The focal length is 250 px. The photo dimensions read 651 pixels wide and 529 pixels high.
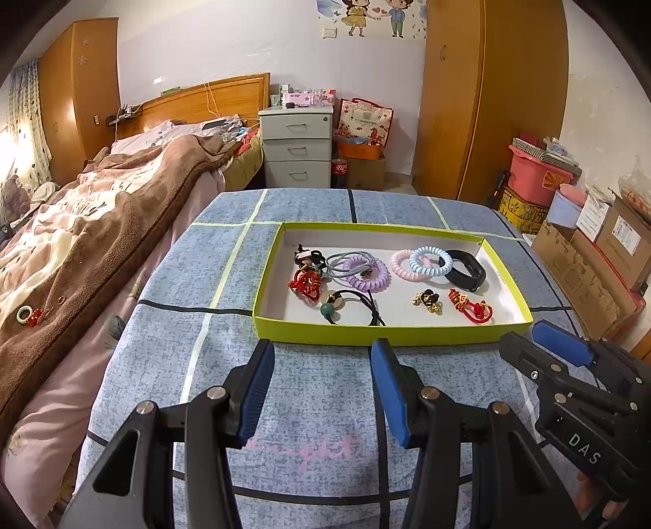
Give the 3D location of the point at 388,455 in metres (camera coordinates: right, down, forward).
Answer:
(0.048, 0.125, 0.142)

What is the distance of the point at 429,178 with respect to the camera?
1339 millimetres

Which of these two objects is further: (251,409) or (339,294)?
(339,294)

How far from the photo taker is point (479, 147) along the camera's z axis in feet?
2.714

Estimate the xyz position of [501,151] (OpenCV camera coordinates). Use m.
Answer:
(0.813, -0.584, 0.804)

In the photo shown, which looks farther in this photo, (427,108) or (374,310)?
(427,108)

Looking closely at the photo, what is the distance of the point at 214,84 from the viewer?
123.0cm

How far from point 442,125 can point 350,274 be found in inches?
52.23

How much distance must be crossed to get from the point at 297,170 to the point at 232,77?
90.6cm

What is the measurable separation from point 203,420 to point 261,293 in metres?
0.164

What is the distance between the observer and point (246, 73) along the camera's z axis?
125.6cm

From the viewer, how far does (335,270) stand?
0.283 metres

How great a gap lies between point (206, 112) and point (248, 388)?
6.400 ft

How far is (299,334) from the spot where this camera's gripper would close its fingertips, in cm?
7.5

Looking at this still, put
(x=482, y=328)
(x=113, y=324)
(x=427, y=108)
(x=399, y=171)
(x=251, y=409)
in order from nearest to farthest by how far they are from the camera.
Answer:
(x=251, y=409)
(x=482, y=328)
(x=113, y=324)
(x=427, y=108)
(x=399, y=171)

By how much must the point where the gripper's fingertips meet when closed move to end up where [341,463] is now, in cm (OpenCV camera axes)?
(1.4, 9.2, 0.9)

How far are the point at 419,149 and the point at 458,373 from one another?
1.719 meters

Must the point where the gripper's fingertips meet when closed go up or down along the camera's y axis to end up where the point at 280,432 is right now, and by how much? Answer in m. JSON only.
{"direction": "down", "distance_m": 0.077}

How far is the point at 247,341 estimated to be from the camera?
0.698 ft

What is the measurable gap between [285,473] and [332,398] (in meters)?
0.070

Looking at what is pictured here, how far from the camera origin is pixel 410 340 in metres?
0.202

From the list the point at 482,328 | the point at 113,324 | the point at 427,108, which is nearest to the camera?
the point at 482,328

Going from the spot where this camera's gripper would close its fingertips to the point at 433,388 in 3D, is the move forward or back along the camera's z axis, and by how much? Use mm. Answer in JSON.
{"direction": "back", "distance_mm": 54}

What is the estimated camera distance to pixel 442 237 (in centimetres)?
30.1

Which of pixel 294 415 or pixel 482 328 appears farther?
pixel 482 328

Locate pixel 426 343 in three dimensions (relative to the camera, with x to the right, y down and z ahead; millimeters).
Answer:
(94, 57, 207)

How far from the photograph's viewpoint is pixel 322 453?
0.146 metres
